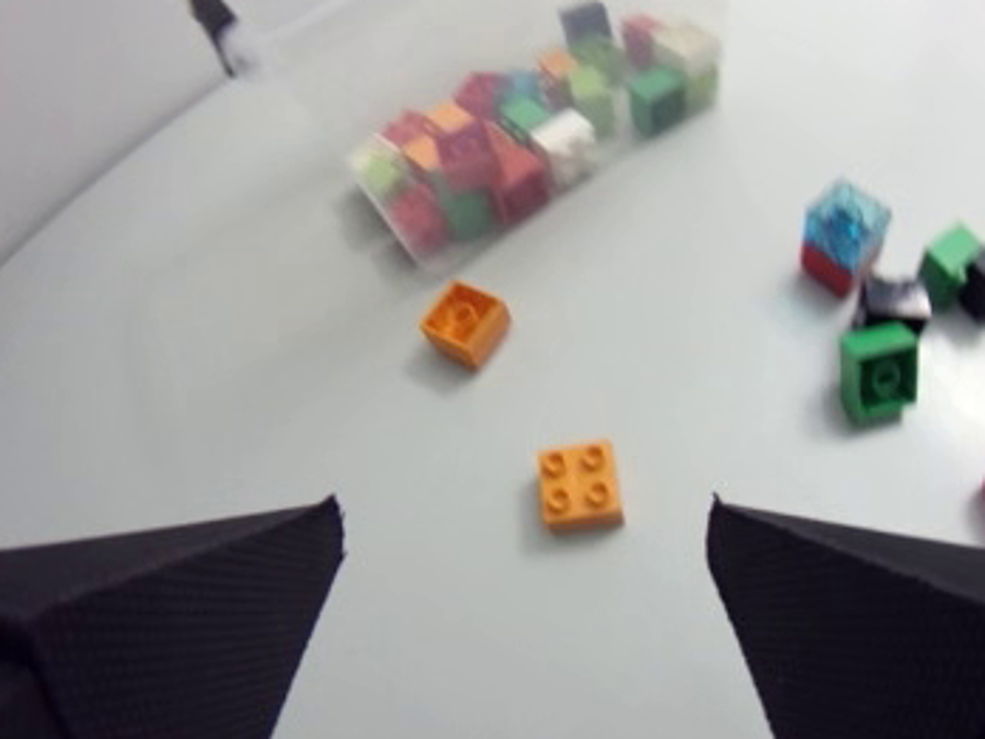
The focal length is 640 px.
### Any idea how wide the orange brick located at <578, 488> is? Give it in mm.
32 mm

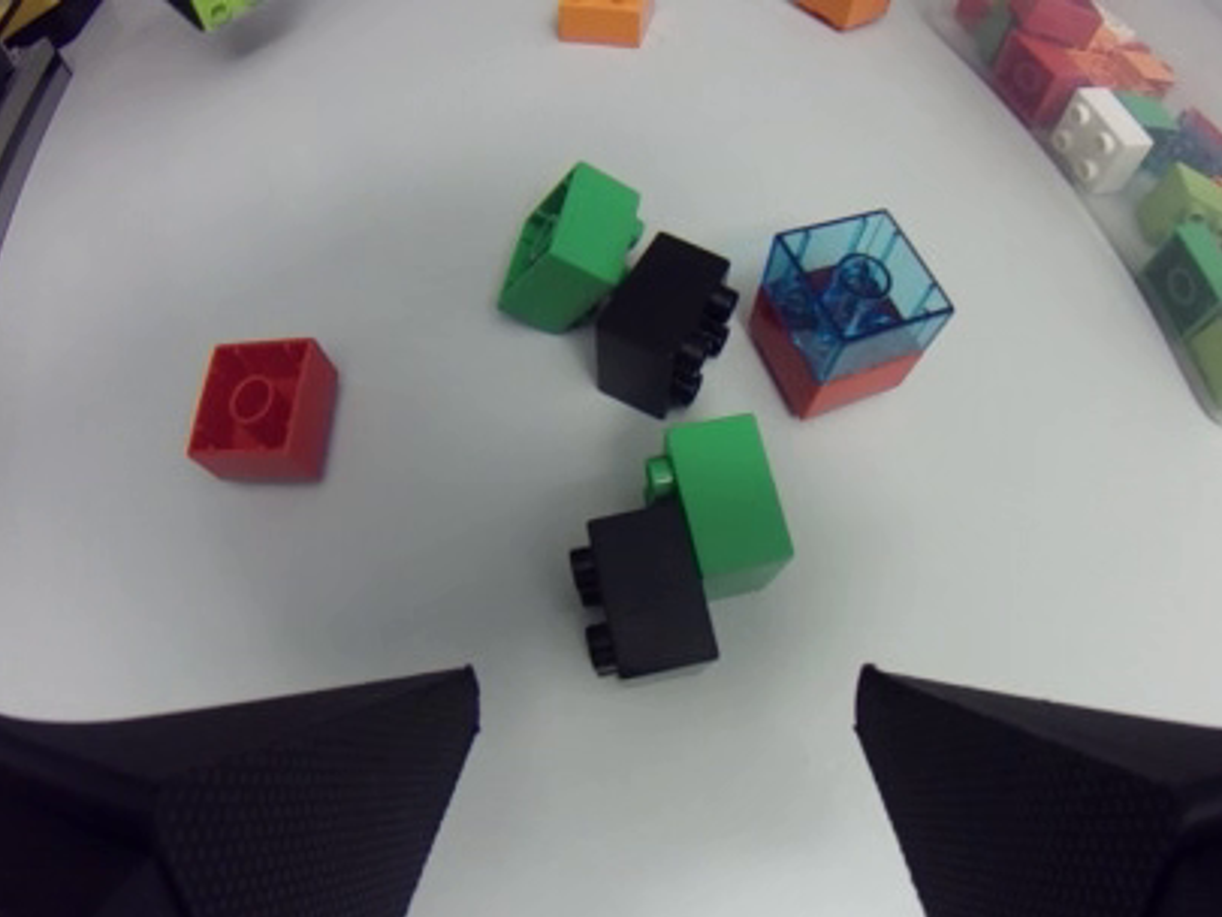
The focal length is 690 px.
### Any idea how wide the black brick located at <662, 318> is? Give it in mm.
27 mm

